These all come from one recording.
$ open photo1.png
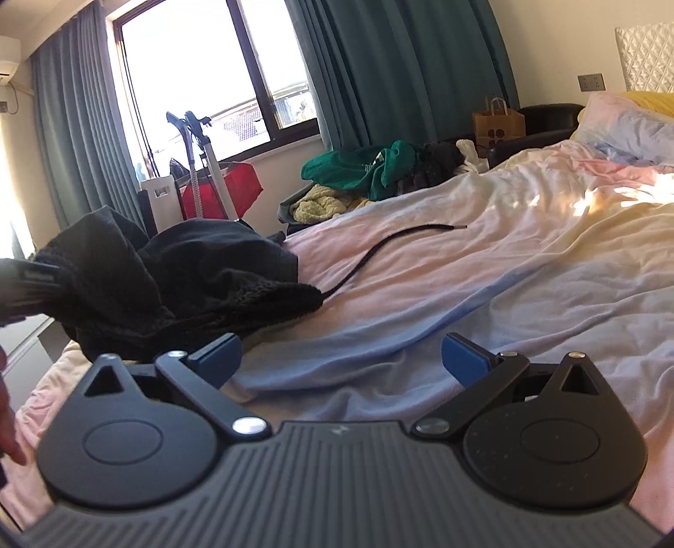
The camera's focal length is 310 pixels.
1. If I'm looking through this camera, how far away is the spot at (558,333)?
0.22 m
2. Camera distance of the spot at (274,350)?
0.33 m
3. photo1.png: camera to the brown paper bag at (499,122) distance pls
1.42 m
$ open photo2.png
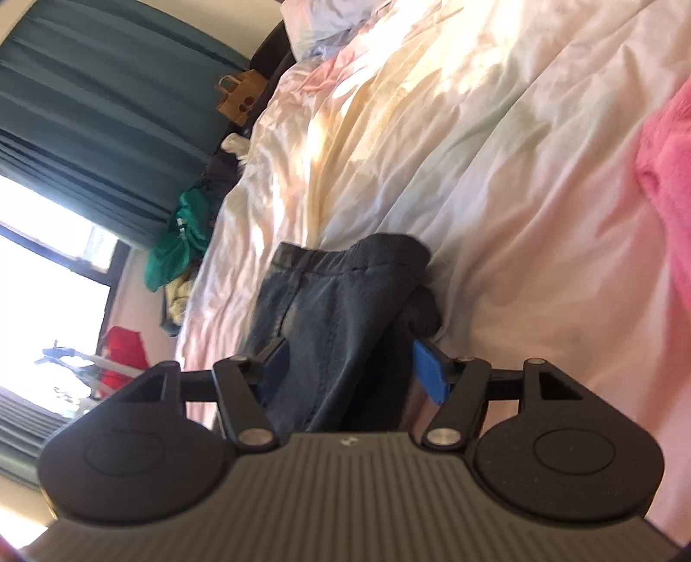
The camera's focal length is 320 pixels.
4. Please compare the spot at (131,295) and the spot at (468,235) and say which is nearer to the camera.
The spot at (468,235)
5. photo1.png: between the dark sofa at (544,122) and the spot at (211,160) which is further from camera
The dark sofa at (544,122)
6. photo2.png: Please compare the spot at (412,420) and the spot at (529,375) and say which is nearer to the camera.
The spot at (529,375)
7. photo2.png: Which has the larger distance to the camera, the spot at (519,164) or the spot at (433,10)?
The spot at (433,10)
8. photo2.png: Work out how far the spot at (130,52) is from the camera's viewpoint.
1.21 m
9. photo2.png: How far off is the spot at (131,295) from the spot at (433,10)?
1.86 m
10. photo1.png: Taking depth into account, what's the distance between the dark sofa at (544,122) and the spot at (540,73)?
0.35 m
